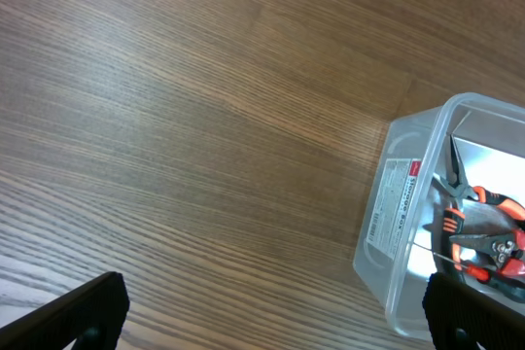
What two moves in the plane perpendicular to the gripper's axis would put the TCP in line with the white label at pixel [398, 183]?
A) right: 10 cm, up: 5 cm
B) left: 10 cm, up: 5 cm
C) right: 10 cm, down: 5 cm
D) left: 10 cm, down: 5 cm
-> C
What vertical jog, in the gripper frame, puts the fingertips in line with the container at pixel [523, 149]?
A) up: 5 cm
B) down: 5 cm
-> B
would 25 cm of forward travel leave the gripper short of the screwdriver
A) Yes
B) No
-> B
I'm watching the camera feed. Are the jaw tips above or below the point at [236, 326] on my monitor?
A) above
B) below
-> A
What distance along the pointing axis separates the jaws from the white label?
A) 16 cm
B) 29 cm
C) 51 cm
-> A
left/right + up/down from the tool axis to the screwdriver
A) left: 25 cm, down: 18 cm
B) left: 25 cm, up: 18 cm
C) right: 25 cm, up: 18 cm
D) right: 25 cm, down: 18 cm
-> D
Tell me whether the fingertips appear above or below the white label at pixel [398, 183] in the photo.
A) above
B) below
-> B
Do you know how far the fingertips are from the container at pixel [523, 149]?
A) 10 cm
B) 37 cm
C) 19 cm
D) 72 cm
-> B
